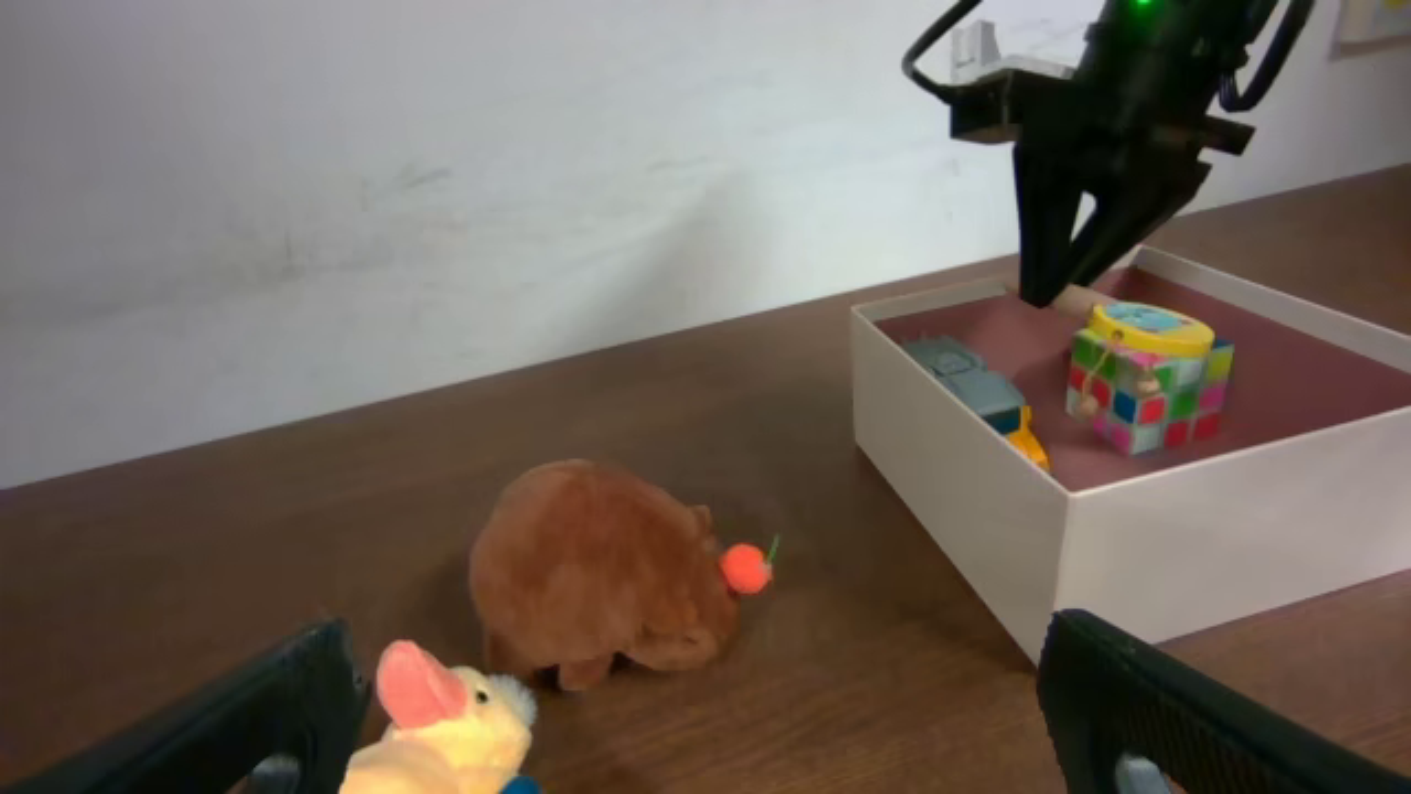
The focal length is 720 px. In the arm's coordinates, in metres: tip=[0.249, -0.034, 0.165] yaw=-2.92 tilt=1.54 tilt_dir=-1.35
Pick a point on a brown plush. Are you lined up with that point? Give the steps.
Brown plush: at (596, 554)
Going straight down, the gripper lands: below the image
Error right in the image ≈ -0.058 m
Error up in the image ≈ 0.152 m
Image right, in the arm's axes = (cos(yaw), sin(yaw)) = (cos(-2.92), sin(-2.92)) = (-0.976, -0.220)
Image up, in the arm's axes = (-sin(yaw), cos(yaw)) = (0.220, -0.976)
Move = error right × image right + error up × image up = -0.058 × (-0.976, -0.220) + 0.152 × (0.220, -0.976) = (0.090, -0.136) m
Target = tip + move = (0.249, -0.034) + (0.090, -0.136) = (0.339, -0.170) m
Length of the move = √(0.090² + (-0.136)²) = 0.163 m
Lined up (within 0.02 m)? 0.163 ≥ 0.02, so no
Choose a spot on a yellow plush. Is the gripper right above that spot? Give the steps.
Yellow plush: at (453, 746)
Going straight down, the gripper lands: below the image
Error right in the image ≈ -0.104 m
Error up in the image ≈ 0.089 m
Image right, in the arm's axes = (cos(yaw), sin(yaw)) = (cos(-2.92), sin(-2.92)) = (-0.976, -0.220)
Image up, in the arm's axes = (-sin(yaw), cos(yaw)) = (0.220, -0.976)
Move = error right × image right + error up × image up = -0.104 × (-0.976, -0.220) + 0.089 × (0.220, -0.976) = (0.121, -0.064) m
Target = tip + move = (0.249, -0.034) + (0.121, -0.064) = (0.370, -0.098) m
Length of the move = √(0.121² + (-0.064)²) = 0.137 m
Lined up (within 0.02 m)? 0.137 ≥ 0.02, so no
